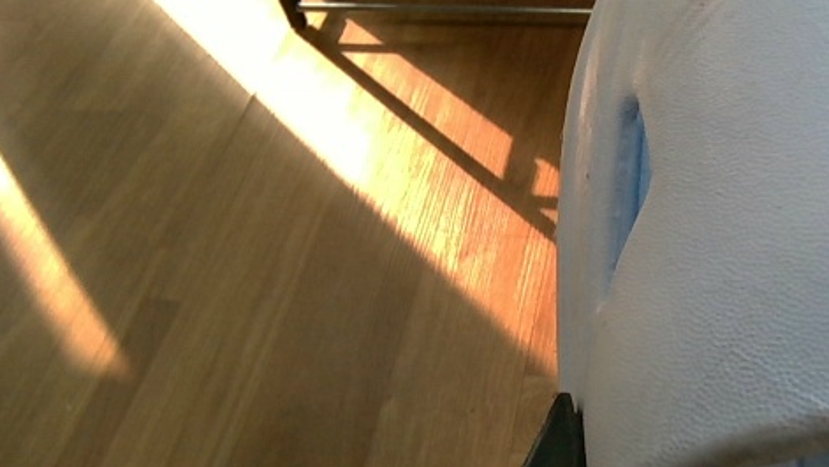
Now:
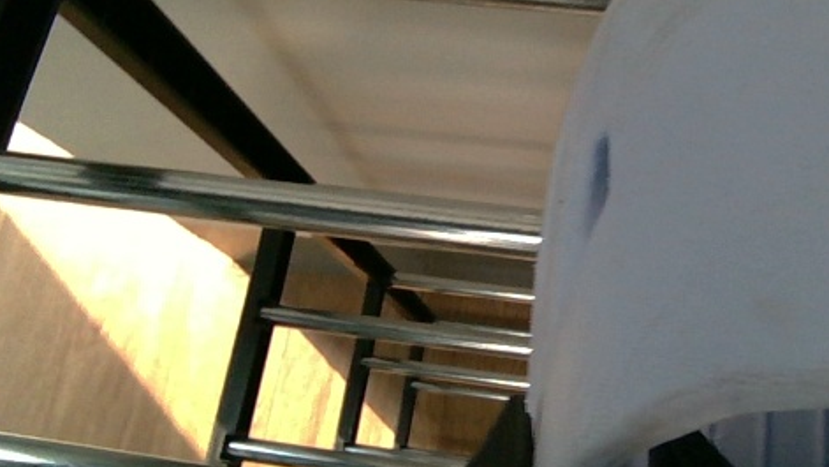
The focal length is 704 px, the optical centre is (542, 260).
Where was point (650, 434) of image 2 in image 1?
on the gripper
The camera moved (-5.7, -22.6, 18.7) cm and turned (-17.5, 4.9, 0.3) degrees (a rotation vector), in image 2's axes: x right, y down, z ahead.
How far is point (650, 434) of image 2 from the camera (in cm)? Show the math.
Same point in image 1: it moves with the camera, so can't triangulate
Estimated depth ≈ 7.2 cm
